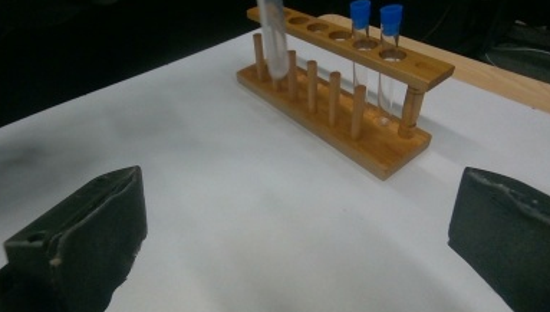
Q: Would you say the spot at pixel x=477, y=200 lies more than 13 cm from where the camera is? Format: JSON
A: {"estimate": false}
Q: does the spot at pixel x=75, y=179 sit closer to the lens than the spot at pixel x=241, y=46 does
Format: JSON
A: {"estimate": true}
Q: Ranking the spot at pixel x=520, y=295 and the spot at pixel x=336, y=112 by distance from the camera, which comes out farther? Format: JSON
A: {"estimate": "spot at pixel x=336, y=112"}
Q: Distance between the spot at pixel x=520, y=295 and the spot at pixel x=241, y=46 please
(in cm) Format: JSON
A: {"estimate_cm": 49.5}
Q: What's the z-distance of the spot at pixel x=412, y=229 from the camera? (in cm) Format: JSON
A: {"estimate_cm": 24.3}
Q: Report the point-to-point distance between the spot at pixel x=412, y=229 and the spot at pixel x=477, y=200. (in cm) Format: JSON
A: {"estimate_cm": 18.1}
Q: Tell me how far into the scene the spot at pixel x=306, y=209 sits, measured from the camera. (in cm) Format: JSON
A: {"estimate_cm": 26.4}
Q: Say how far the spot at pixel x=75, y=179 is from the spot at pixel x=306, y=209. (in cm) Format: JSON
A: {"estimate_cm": 23.8}
